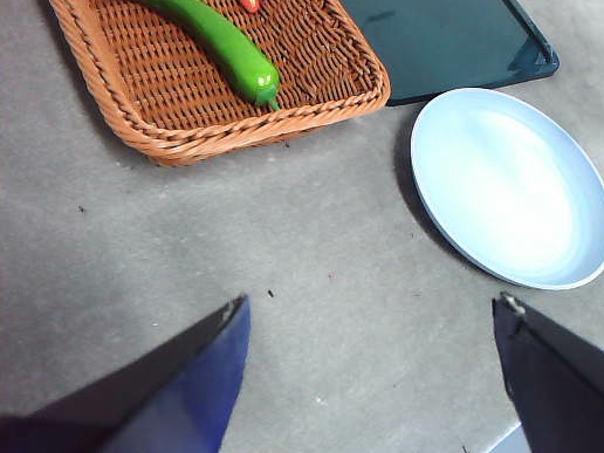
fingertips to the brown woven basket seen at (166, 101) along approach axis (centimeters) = 25.5
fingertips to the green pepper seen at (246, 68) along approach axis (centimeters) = 26.6
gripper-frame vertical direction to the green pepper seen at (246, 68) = up
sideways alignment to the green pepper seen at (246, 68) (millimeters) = 89 left
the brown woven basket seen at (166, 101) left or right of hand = left
